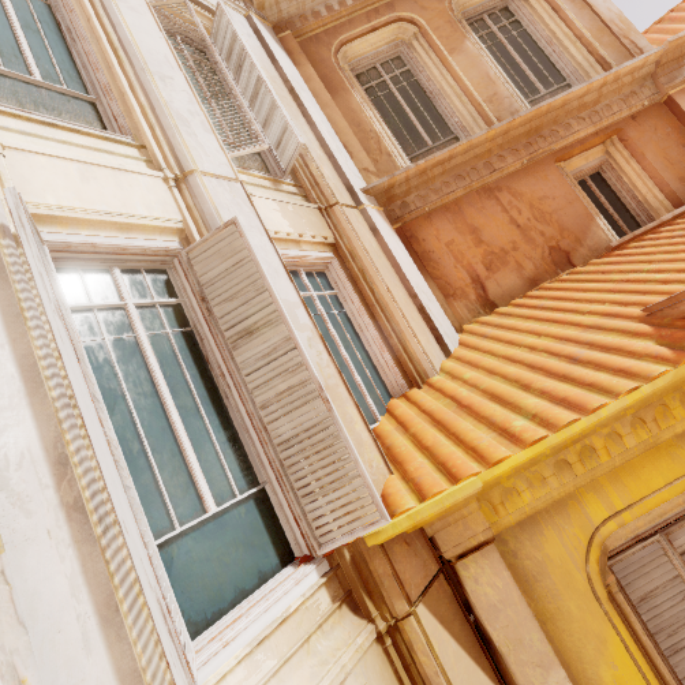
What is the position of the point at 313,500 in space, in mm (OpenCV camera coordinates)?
(-220, 1120, 3148)

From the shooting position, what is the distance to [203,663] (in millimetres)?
2235

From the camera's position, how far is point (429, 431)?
4.02 meters

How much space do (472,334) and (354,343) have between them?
1.81 m

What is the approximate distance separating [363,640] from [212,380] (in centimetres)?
204

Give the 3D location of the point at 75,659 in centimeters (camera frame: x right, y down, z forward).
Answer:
(-105, 124, 168)

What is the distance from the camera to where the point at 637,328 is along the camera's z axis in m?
4.16

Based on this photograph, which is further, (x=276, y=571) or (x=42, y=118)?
(x=42, y=118)

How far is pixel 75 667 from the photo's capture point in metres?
1.67

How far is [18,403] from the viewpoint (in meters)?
1.94

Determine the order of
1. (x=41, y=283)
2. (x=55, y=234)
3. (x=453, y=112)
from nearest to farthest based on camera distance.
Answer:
(x=41, y=283)
(x=55, y=234)
(x=453, y=112)

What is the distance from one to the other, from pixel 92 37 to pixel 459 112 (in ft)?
18.3

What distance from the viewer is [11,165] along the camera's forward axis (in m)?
2.67

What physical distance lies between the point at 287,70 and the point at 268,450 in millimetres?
6043

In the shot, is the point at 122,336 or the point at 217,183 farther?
the point at 217,183

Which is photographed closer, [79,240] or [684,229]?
[79,240]

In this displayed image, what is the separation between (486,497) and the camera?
3606mm

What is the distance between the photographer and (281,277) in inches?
155

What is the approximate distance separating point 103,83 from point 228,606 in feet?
14.9

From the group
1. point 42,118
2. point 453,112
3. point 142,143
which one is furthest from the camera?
point 453,112

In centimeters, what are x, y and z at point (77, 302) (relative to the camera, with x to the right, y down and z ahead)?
(-182, -28, 287)

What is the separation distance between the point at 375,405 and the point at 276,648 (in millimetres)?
2598

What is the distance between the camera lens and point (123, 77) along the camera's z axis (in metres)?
3.93
